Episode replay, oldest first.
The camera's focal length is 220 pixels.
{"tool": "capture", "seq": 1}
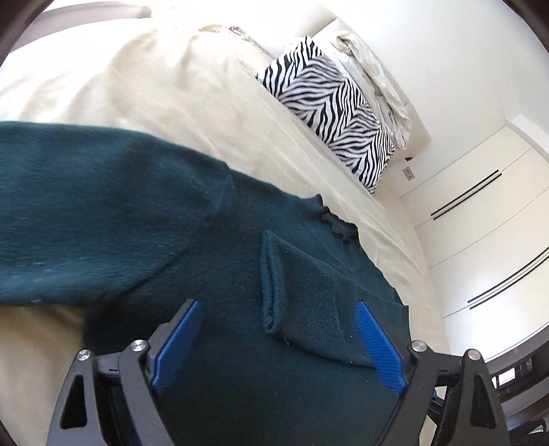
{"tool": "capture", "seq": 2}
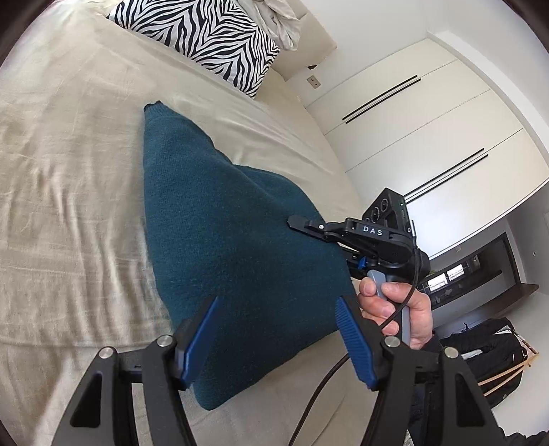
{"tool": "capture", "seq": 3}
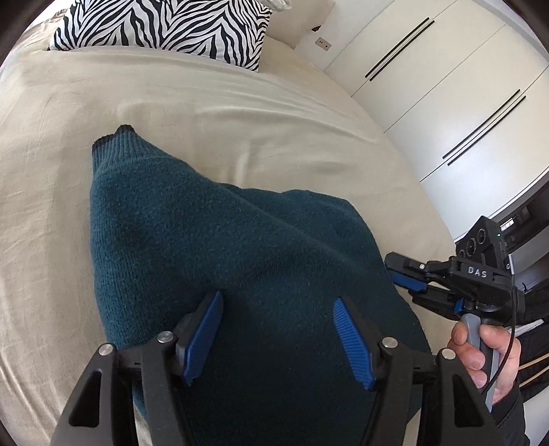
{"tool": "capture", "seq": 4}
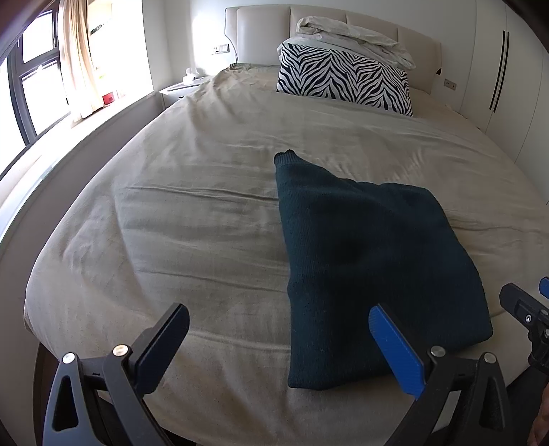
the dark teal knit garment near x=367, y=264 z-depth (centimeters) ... 19.3
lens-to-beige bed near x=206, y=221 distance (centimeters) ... 28.3
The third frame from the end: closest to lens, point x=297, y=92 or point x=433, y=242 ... point x=433, y=242
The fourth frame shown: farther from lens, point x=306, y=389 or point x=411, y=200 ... point x=411, y=200
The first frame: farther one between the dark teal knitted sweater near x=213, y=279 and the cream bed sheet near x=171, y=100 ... cream bed sheet
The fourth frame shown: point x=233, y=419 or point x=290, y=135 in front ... point x=233, y=419
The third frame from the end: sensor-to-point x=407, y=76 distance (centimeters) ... 152.1
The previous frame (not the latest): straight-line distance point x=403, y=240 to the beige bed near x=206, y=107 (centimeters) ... 40.7
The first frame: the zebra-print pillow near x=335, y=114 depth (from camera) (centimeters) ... 64.4
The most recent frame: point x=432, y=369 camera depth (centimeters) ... 5.0
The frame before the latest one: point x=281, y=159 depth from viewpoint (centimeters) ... 27.4
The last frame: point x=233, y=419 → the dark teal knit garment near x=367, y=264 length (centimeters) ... 19.0
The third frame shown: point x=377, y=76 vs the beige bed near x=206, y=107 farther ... point x=377, y=76
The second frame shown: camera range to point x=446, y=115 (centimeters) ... 130.9
